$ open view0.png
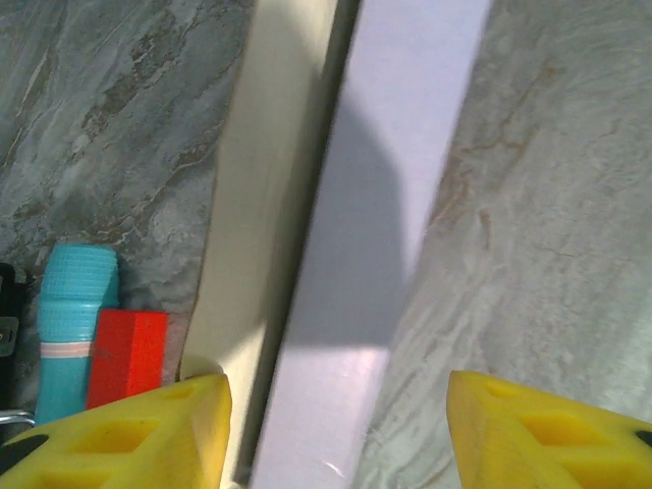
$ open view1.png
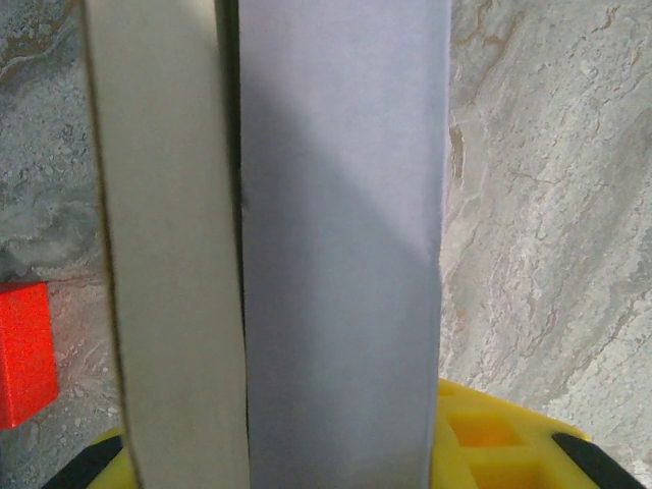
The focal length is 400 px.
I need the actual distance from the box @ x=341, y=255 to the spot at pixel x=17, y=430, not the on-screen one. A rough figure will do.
Looks like 237 mm.

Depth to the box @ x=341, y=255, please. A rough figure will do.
Looks like 56 mm.

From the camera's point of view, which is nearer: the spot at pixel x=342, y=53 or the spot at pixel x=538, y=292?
That's the spot at pixel x=342, y=53.

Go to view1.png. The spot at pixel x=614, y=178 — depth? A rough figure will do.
Its depth is about 188 mm.

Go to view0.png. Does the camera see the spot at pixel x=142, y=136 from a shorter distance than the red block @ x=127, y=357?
nope

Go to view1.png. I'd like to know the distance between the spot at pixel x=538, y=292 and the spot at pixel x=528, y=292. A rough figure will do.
It comes to 5 mm.

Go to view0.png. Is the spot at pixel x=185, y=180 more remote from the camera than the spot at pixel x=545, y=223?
yep

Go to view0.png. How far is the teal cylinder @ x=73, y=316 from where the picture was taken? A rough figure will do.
239 mm.

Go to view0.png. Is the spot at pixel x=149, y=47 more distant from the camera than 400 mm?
nope

